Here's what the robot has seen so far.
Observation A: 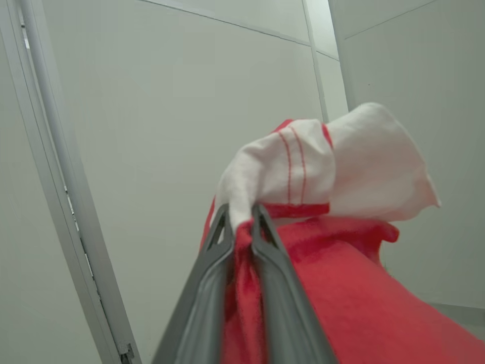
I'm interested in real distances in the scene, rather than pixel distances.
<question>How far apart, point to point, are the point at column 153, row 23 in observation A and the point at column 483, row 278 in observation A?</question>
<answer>113 centimeters</answer>
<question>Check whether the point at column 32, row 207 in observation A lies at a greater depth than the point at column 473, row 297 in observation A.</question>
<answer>no</answer>
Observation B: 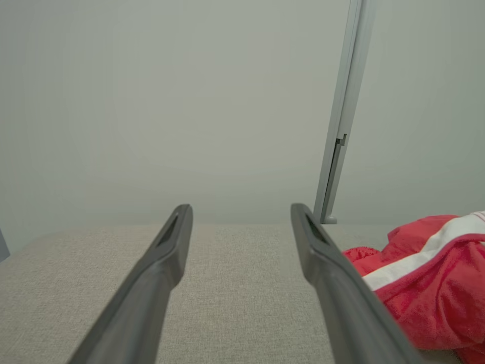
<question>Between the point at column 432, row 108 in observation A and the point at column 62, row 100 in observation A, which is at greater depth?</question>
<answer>the point at column 432, row 108 in observation A</answer>
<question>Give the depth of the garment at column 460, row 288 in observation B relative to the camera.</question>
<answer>19 centimeters</answer>
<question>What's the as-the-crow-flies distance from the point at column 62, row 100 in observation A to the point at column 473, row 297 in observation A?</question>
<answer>118 centimeters</answer>
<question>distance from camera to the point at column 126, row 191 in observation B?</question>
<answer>70 centimeters</answer>
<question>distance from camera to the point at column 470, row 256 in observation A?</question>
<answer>69 centimeters</answer>
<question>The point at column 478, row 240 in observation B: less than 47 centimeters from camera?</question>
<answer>yes</answer>
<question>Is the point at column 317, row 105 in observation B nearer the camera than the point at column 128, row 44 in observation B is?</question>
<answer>no</answer>
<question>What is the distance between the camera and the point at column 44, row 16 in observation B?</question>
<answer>54 centimeters</answer>
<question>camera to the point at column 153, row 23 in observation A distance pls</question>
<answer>60 centimeters</answer>
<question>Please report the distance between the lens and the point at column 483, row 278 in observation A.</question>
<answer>67 centimeters</answer>
